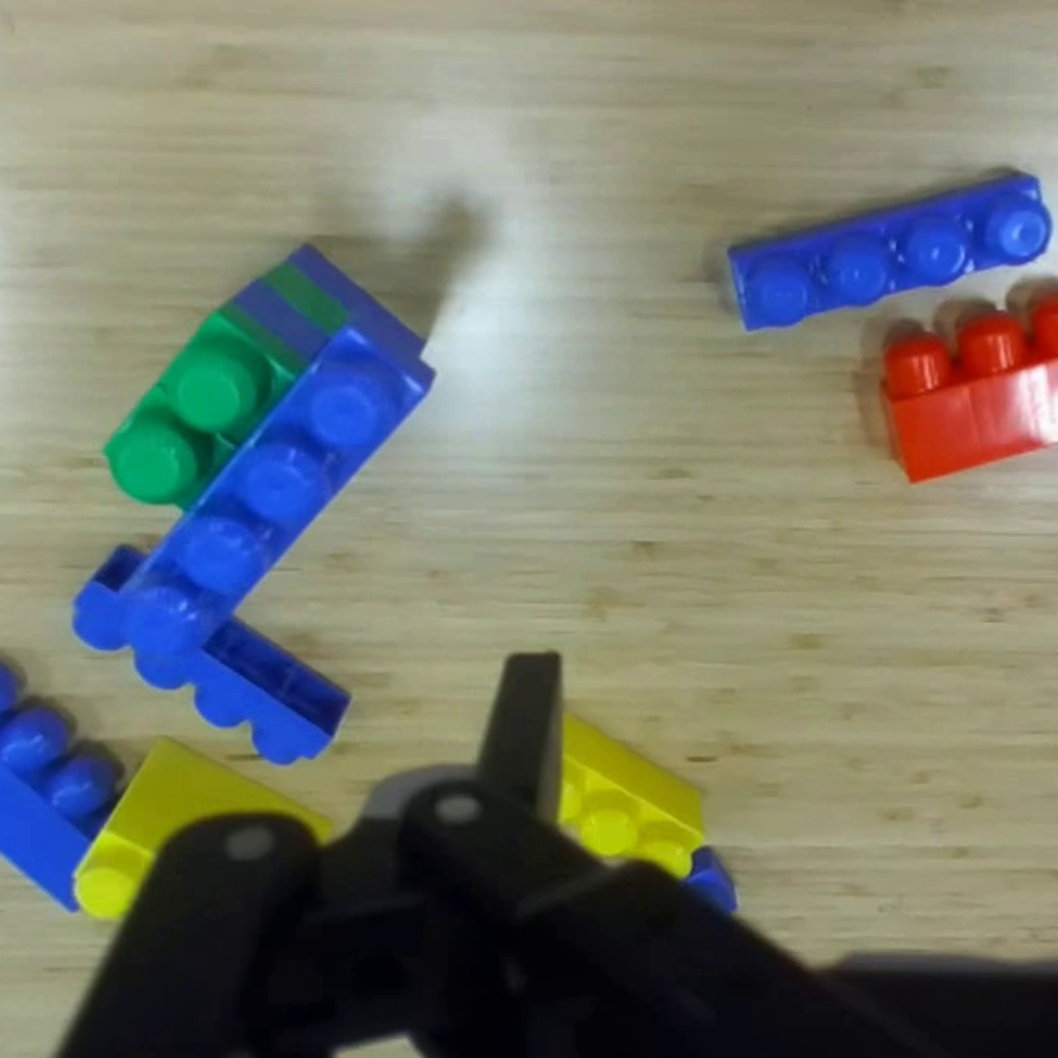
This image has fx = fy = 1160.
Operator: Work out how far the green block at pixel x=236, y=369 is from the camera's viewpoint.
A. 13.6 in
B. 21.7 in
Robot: A
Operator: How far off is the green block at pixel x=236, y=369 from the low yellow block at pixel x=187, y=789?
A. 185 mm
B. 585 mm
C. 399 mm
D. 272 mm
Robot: D
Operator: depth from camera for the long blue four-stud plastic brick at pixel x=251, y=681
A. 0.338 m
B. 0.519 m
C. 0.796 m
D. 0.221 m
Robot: B
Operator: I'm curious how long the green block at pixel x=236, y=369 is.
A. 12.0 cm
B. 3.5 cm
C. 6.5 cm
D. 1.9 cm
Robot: C
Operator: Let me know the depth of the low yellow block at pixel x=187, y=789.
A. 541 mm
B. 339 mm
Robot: A
